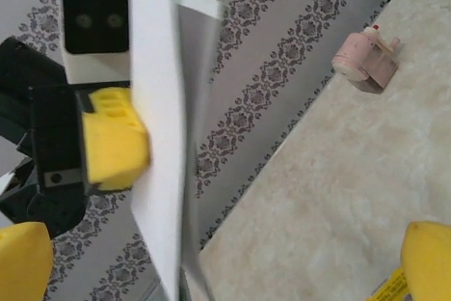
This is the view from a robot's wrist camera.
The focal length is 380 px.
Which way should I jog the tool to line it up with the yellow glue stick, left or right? Right
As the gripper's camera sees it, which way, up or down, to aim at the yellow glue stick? Down
